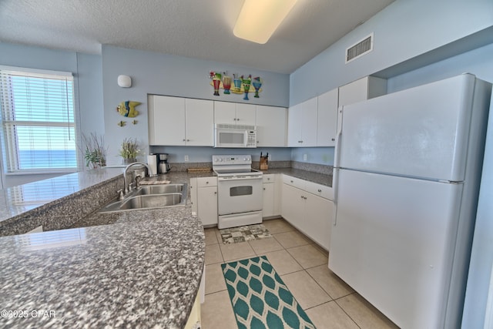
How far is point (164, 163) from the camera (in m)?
2.850
